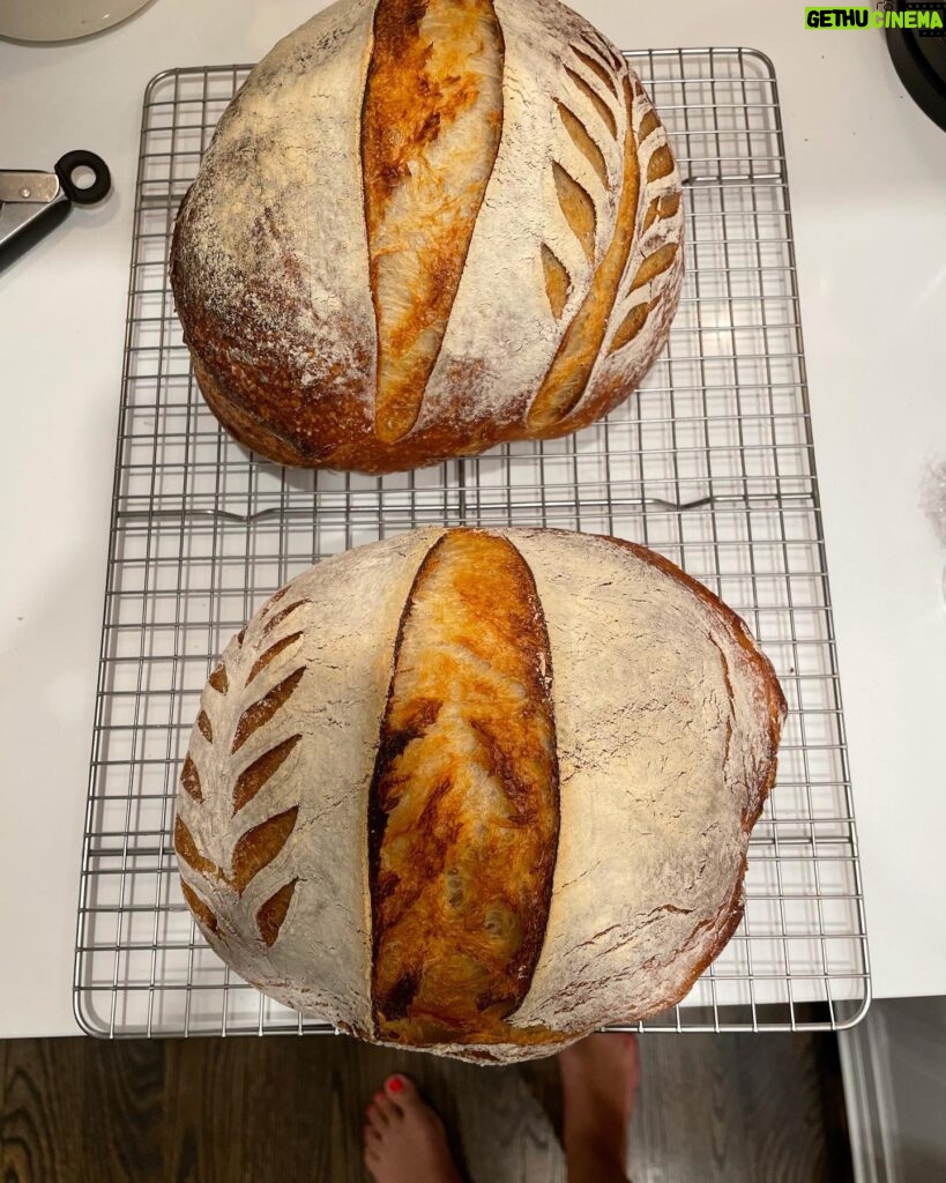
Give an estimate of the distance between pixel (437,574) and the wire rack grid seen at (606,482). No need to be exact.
Approximately 6 inches.
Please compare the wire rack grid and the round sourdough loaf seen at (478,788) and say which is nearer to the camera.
The round sourdough loaf.
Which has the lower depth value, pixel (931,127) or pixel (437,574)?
Pixel (437,574).
